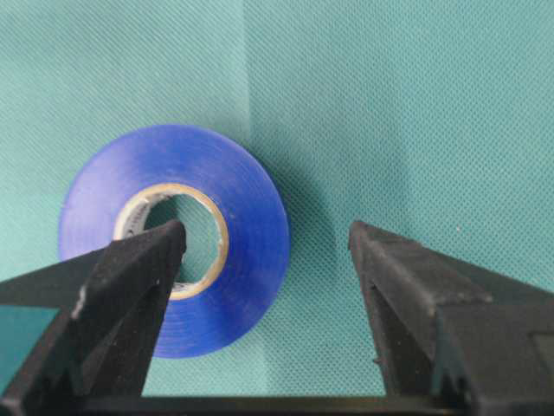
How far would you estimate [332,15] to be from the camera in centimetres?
19.1

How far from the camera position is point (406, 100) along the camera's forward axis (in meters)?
0.188

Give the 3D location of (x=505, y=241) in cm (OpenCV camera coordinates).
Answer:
(7.6, 0.8, 18.5)

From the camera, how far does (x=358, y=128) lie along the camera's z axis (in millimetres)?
190

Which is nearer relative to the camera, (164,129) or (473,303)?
(473,303)

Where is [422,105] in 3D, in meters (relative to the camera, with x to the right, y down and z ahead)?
(0.050, -0.037, 0.188)

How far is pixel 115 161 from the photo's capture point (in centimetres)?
16.9

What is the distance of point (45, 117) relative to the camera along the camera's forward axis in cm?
19.9

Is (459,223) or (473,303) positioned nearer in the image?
(473,303)

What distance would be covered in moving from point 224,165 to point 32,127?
3.16 inches

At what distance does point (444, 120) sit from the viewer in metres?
0.187

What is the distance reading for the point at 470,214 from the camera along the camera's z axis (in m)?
0.186

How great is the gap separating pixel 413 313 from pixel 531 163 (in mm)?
108

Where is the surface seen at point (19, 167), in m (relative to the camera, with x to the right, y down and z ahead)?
(-0.090, -0.017, 0.200)

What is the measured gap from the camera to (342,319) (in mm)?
190

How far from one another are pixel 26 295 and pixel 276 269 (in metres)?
0.084

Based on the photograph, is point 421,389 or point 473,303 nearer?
point 473,303

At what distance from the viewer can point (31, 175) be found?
0.200 meters

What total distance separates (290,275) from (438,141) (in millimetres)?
67

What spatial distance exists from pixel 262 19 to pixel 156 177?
0.069 meters

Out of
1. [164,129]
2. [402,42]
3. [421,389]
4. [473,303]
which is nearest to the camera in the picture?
[473,303]

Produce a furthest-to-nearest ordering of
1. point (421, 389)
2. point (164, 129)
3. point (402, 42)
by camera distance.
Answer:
1. point (402, 42)
2. point (164, 129)
3. point (421, 389)

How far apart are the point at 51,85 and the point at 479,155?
150 mm
